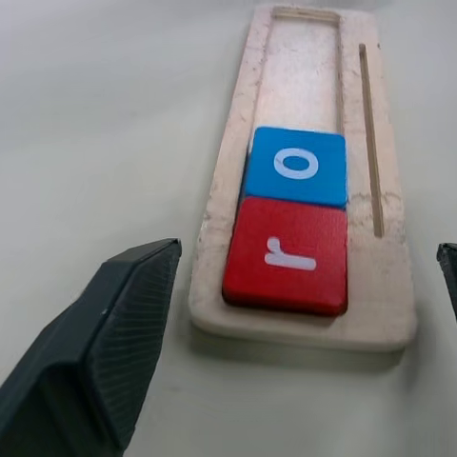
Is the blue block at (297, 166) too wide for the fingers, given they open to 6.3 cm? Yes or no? no
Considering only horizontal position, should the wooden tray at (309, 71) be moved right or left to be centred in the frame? left
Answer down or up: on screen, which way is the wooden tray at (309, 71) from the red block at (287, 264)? up
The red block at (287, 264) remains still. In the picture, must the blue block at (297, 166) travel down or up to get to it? down
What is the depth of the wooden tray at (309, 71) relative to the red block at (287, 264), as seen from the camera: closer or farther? farther
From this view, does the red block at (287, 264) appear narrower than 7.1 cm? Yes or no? yes
